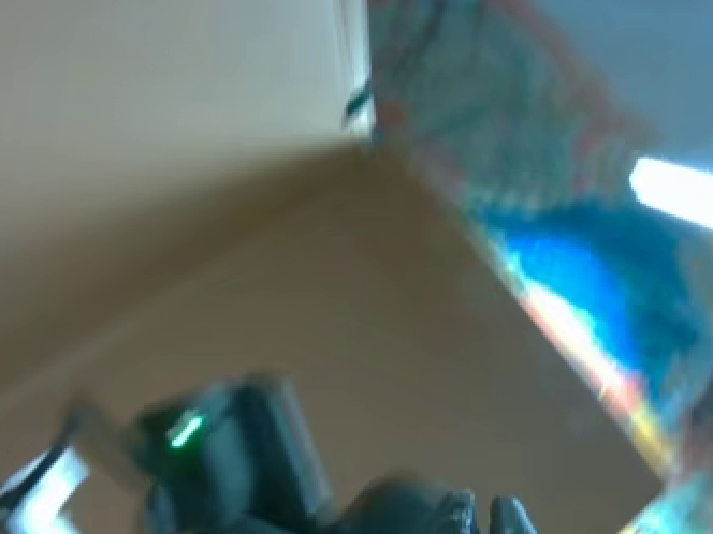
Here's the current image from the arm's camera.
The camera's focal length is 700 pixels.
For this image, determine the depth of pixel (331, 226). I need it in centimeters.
The camera is 99.5cm from pixel (331, 226).
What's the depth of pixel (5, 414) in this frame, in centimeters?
Its depth is about 94.5cm.
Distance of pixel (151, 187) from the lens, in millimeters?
Pixel (151, 187) sits about 784mm away.
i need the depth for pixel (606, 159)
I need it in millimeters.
That's 2602mm.
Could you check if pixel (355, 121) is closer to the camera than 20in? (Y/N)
N
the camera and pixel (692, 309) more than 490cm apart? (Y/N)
N
